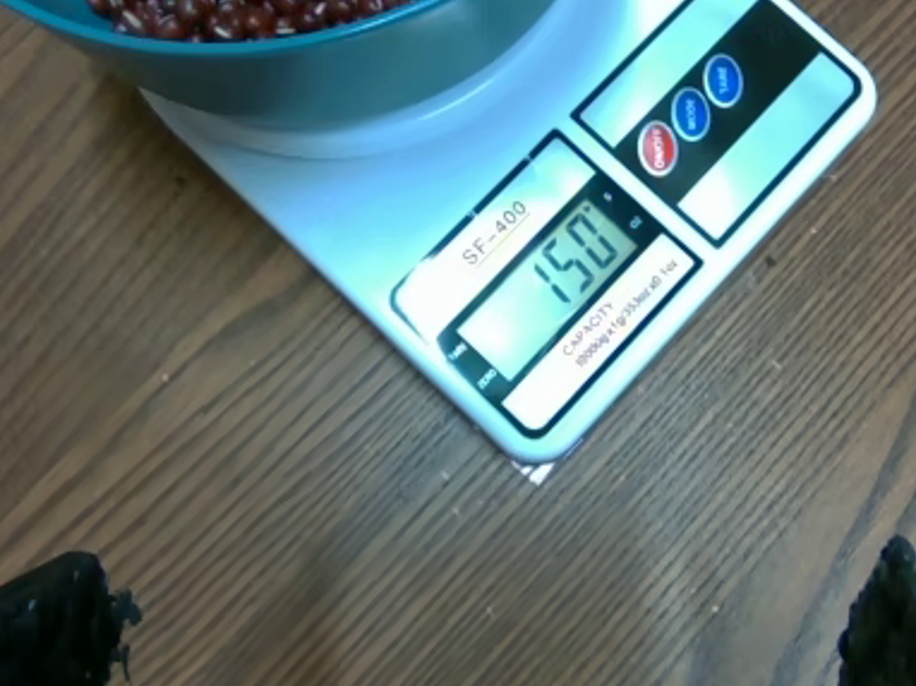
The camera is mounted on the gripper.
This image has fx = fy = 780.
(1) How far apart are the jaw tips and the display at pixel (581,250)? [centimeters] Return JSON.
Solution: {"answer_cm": 13}
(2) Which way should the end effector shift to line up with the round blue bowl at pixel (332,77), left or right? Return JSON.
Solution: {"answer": "left"}
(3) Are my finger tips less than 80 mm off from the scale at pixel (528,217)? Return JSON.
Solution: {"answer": false}
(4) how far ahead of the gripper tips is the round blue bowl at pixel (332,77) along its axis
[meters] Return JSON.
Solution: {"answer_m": 0.09}
